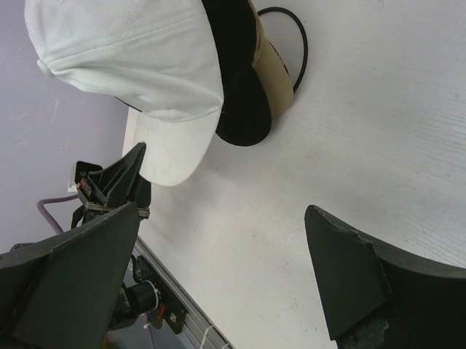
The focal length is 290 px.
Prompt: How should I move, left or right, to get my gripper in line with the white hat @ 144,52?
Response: Hmm, left.

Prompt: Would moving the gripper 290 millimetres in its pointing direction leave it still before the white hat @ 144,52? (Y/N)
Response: N

